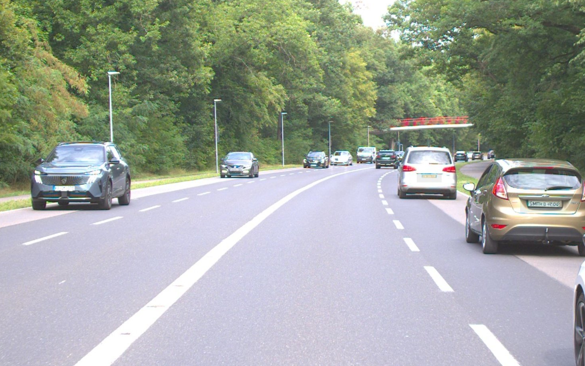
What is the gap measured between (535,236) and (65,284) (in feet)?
23.4

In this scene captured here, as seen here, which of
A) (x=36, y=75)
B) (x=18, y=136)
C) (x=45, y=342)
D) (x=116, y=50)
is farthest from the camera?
(x=116, y=50)

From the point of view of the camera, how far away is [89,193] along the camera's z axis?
34055mm

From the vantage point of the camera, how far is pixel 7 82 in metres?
50.4

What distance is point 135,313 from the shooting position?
42.7ft

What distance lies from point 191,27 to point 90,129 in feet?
36.9

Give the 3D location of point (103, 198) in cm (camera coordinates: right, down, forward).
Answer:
(-467, 37, 3390)

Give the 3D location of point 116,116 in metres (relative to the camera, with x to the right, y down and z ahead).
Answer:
(-8.92, -3.36, 69.47)

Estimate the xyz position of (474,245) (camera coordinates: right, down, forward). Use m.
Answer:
(3.03, 1.04, 22.85)

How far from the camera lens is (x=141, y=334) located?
11.6 metres

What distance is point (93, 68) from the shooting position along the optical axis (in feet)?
235

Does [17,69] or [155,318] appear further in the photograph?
[17,69]

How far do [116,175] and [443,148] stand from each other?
13.1 m

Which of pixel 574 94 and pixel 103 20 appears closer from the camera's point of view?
pixel 103 20

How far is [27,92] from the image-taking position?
178ft

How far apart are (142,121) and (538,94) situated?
22.9 metres

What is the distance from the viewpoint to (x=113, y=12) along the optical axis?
236 ft

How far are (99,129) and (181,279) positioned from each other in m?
55.4

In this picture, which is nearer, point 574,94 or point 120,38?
point 120,38

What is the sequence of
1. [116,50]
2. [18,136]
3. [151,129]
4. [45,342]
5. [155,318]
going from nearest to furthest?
[45,342] → [155,318] → [18,136] → [116,50] → [151,129]

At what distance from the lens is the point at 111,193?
34030 millimetres

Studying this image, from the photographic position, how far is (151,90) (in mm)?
79606

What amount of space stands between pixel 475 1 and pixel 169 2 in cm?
1595
